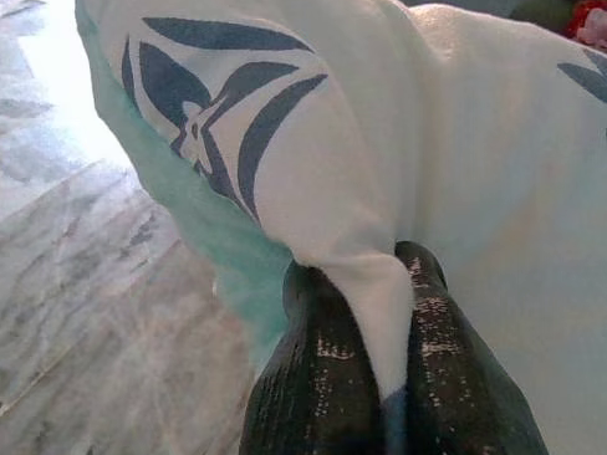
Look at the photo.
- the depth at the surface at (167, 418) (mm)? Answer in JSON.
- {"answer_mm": 859}
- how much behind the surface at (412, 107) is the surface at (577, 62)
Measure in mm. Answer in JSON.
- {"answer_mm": 21}
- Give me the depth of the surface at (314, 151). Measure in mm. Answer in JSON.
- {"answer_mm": 88}
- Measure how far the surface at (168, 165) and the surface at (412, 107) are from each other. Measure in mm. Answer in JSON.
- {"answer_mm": 67}
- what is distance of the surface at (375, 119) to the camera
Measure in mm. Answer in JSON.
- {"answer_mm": 104}
